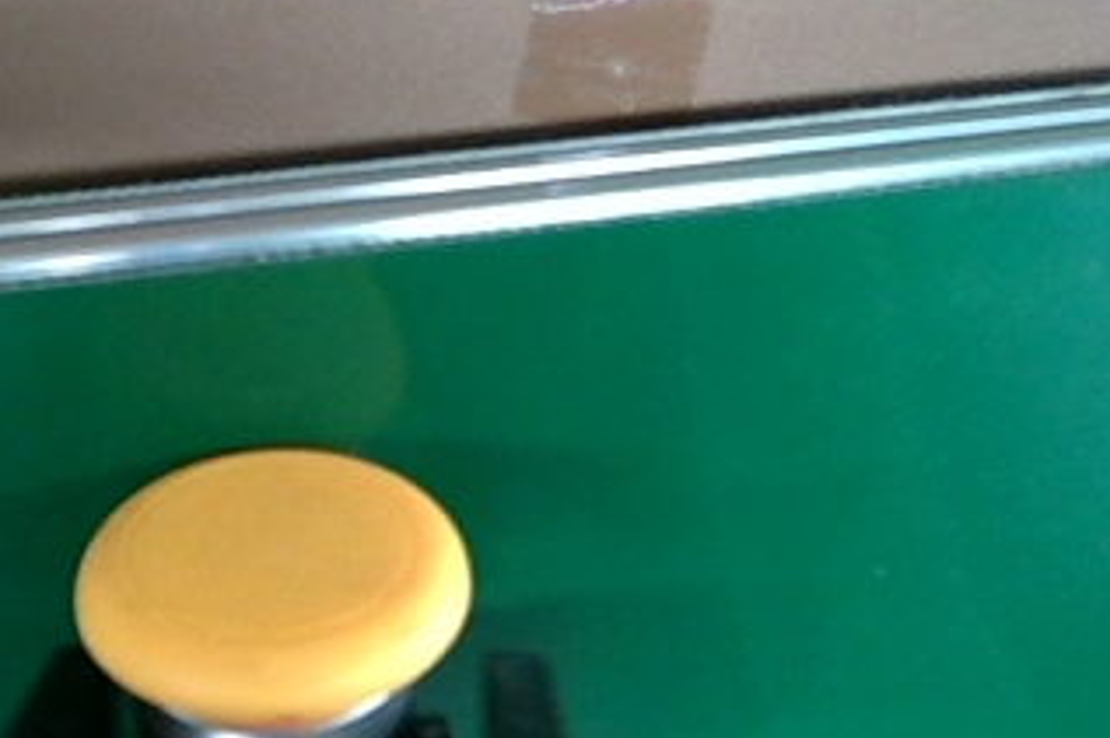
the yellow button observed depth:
13.4 centimetres.
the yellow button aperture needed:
3.9 centimetres.
